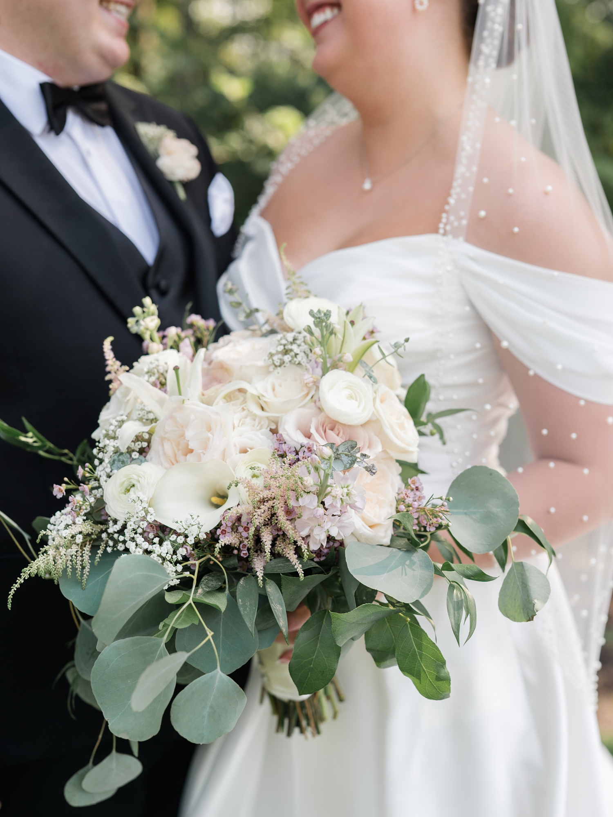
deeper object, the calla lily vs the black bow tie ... the black bow tie
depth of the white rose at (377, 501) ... 0.99 m
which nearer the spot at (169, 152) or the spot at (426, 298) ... the spot at (426, 298)
